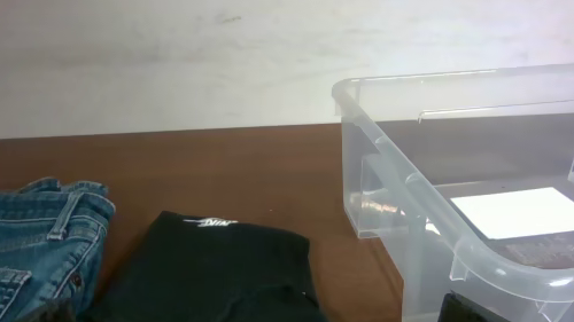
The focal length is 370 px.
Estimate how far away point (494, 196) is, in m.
0.42
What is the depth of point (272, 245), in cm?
33.3
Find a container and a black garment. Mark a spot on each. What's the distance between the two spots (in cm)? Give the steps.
Container: pixel (505, 133), depth ≈ 41.4 cm
Black garment: pixel (209, 303), depth ≈ 27.2 cm
Difference across the image ≈ 34.3 cm
Depth difference = 41.4 - 27.2 = 14.2 cm
Distance = sqrt(difference across the image^2 + depth difference^2) = sqrt(34.3^2 + 14.2^2) = 37.1 cm
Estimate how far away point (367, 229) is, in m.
0.38
